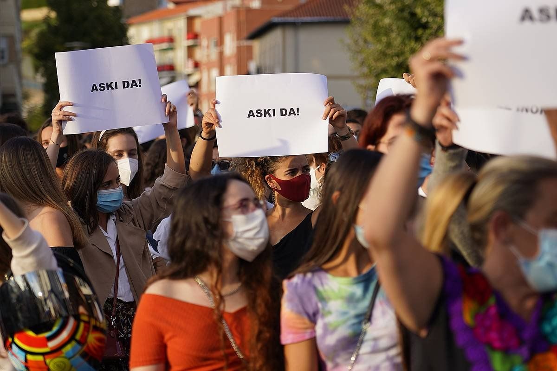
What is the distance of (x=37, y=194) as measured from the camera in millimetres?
5113

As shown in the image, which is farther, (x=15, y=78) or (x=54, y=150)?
(x=15, y=78)

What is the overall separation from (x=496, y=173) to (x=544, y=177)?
0.15m

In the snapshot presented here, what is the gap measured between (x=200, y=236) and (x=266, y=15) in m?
77.2

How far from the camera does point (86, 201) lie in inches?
217

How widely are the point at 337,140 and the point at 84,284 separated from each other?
3.37m

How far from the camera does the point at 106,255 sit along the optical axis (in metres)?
5.43

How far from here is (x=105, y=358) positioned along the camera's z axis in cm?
521

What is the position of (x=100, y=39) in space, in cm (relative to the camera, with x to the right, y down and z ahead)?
(-1032, -851, 5247)

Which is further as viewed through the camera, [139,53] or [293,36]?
[293,36]

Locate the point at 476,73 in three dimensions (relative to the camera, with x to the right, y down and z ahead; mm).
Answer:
(626, -355, 2850)

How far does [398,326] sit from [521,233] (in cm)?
68

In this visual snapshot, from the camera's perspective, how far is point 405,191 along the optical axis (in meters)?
2.77

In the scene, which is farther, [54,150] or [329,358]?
[54,150]

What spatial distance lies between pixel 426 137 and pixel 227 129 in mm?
3033

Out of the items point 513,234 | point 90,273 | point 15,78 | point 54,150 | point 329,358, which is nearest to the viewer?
point 513,234

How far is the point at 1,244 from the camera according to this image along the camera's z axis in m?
4.14

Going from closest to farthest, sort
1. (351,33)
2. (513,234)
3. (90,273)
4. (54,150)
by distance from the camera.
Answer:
(513,234) < (90,273) < (54,150) < (351,33)

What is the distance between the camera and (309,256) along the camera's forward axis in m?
3.54

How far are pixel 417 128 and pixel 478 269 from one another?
553mm

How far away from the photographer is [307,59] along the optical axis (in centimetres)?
6500

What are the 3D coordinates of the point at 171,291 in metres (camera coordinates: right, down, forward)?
(-0.42, 0.42, 3.56)

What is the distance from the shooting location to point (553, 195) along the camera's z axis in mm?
2834
